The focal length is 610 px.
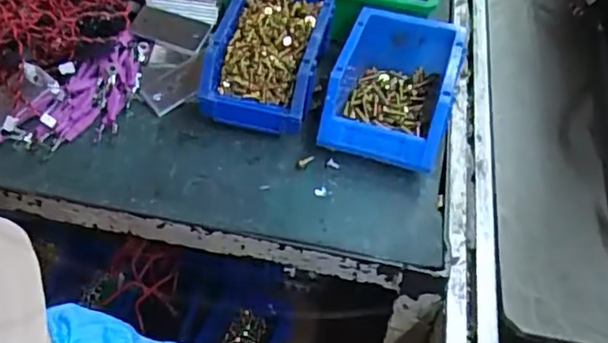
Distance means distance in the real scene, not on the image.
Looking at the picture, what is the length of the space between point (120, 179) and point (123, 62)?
157mm

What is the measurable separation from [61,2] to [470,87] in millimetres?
466

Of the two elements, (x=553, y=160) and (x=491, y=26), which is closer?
(x=553, y=160)

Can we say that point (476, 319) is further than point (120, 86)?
No

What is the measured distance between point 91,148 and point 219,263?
1.287 ft

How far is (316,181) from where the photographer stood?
0.56 metres

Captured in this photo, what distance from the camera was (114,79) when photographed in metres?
0.61

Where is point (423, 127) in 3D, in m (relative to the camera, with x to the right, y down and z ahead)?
(0.110, -0.042, 0.570)

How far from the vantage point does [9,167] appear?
0.55m

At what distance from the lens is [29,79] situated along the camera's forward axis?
588 millimetres

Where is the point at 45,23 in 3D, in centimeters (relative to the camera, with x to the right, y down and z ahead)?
(-25.7, -14.6, 58.2)

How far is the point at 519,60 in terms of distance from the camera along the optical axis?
2.464 ft

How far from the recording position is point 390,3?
0.62 meters

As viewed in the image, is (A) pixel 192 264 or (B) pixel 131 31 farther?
(A) pixel 192 264

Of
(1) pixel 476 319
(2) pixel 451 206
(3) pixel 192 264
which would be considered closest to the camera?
(1) pixel 476 319

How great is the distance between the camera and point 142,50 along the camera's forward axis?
0.66 meters

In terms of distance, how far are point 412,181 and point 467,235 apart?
0.07 meters

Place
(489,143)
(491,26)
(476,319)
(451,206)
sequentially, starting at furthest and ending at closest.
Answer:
(491,26) > (489,143) > (451,206) > (476,319)

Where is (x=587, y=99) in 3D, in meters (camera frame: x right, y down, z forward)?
(0.321, -0.082, 0.706)

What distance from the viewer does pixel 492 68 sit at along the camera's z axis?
2.414 ft

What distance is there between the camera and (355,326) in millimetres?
925

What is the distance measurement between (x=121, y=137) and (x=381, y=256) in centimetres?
27.7

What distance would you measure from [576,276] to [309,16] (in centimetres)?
34.8
